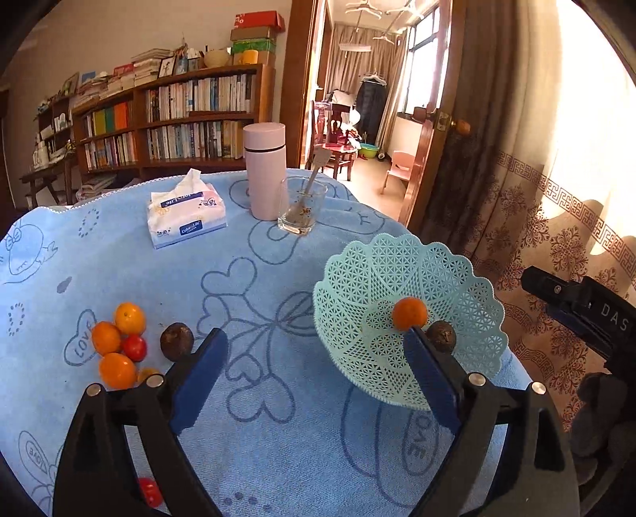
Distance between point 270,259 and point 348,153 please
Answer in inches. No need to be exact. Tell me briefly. Straight-line distance, point 270,259 to point 348,153: 110 inches.
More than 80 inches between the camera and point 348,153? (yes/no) yes
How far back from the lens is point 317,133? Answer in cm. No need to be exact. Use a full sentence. Looking through the camera, point 317,133 is about 261 centimetres away.
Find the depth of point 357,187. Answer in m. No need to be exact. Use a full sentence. The distance between the lens and point 357,187 is 2.77 metres.
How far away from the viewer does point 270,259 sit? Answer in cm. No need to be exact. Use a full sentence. The camera sees point 270,259 at a depth of 33 centimetres.
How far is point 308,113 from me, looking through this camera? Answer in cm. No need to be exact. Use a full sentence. From the lens, point 308,113 is about 131 centimetres away.
